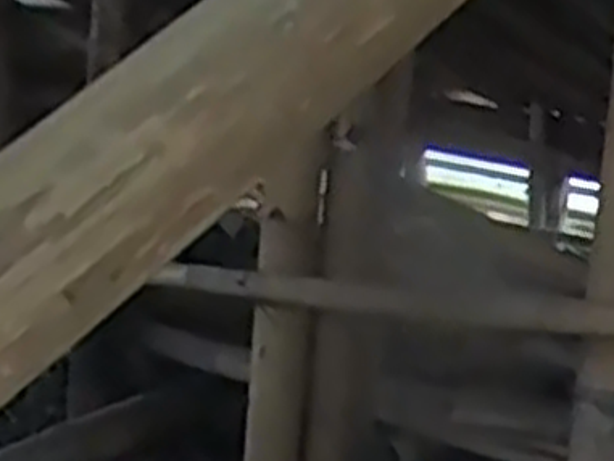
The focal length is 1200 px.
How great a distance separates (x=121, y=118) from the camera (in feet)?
1.330

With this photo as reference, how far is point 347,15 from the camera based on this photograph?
1.489ft

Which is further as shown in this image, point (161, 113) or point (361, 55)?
point (361, 55)

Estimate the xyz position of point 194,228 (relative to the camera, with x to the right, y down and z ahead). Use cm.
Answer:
(-3.9, -0.1, 42.3)

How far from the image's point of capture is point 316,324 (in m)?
1.738

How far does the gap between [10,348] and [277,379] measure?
1402 millimetres

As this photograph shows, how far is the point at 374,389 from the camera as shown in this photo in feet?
6.026

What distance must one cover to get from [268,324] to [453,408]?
347mm

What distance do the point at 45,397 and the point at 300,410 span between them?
1.641 ft

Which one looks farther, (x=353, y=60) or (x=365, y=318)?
(x=365, y=318)

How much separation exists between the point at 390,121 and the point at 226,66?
1.354 m

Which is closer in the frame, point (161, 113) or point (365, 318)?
point (161, 113)

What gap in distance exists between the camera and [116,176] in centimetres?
39.8

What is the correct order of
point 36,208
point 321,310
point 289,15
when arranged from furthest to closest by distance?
point 321,310, point 289,15, point 36,208

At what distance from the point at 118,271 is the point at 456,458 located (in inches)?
62.19

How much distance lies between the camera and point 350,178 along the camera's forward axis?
174.7 cm

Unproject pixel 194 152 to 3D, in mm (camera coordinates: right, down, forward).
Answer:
(-37, -26, 406)

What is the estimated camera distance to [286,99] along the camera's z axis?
435 mm

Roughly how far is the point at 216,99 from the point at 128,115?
0.098 ft

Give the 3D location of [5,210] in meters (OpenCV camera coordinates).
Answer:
(-0.093, -0.006, 0.383)

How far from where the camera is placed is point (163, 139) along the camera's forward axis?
0.405 metres

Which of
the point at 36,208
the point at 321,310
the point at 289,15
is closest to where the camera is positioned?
the point at 36,208

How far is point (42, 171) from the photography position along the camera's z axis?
15.46 inches
